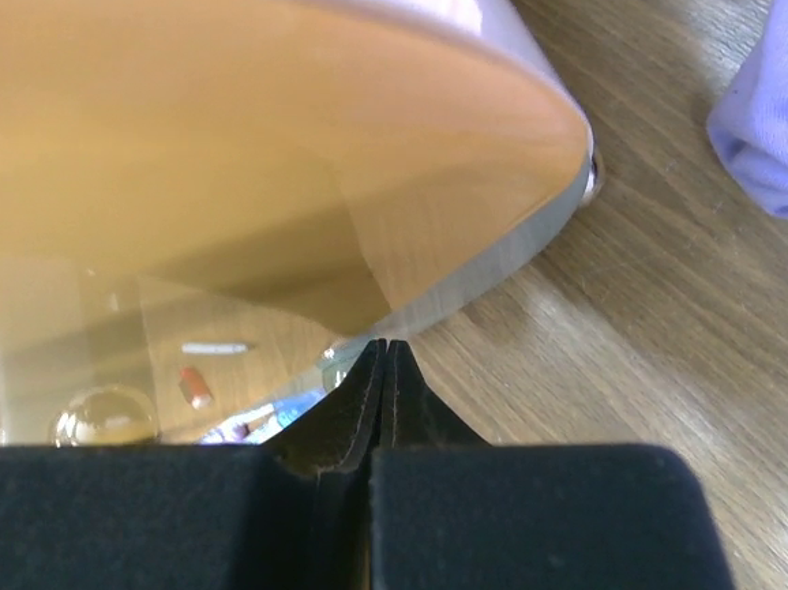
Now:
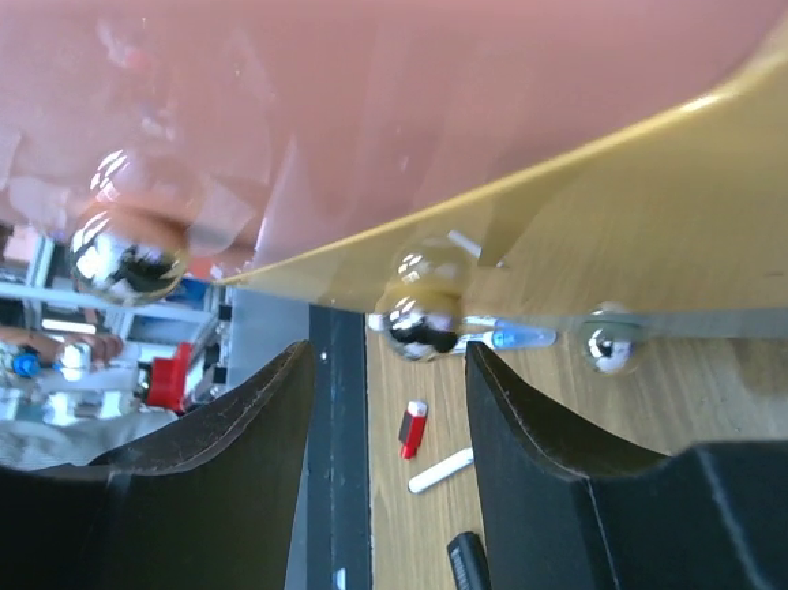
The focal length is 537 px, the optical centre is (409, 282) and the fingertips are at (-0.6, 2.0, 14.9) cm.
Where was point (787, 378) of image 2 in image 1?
[515, 318]
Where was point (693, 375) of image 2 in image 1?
[451, 356]
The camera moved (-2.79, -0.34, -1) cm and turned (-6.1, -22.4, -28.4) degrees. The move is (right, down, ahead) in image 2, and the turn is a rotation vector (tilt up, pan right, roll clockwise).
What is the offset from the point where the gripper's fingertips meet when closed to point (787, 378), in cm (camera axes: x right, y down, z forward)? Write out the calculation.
Match in image 1: (515, 318)
Lens distortion: too large to triangulate
Depth ~ 18.9 cm
Right of the camera ~ 13.5 cm
Down from the camera ~ 3.4 cm
From the fingertips = (right, down, depth) - fingertips = (13.5, 3.4, 18.9) - (-0.6, 2.0, 14.9) = (14.1, 1.4, 4.0) cm
Between the fingers? no
